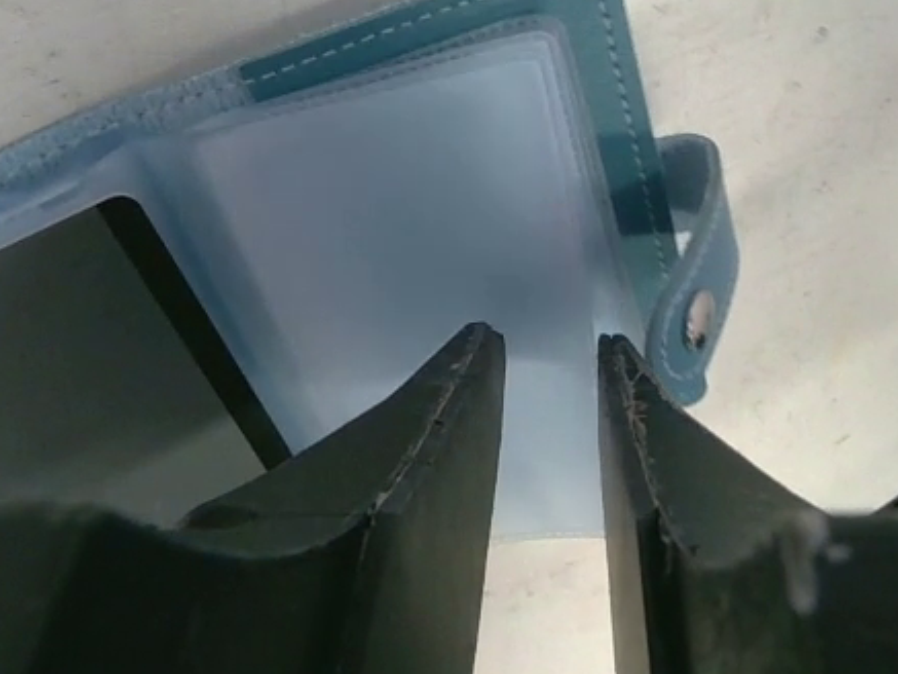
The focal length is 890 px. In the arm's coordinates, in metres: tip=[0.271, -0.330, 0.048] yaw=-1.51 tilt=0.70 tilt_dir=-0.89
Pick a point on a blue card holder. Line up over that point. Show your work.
Blue card holder: at (409, 179)
Going straight down, the gripper lands at: (517, 322)
Gap right in the picture ~ -0.015 m
Gap up in the picture ~ 0.029 m
Picture right, in the arm's axes = (cos(yaw), sin(yaw)) = (cos(-1.51), sin(-1.51)) = (0.061, -0.998)
Picture up, in the arm's axes = (-sin(yaw), cos(yaw)) = (0.998, 0.061)
Move = gap right * picture right + gap up * picture up = -0.015 * (0.061, -0.998) + 0.029 * (0.998, 0.061) = (0.028, 0.017) m
Target = tip + move = (0.271, -0.330) + (0.028, 0.017) = (0.299, -0.313) m
Distance to move = sqrt(0.028**2 + 0.017**2) = 0.033 m
Already lined up (within 0.02 m)? 0.033 >= 0.02, so no
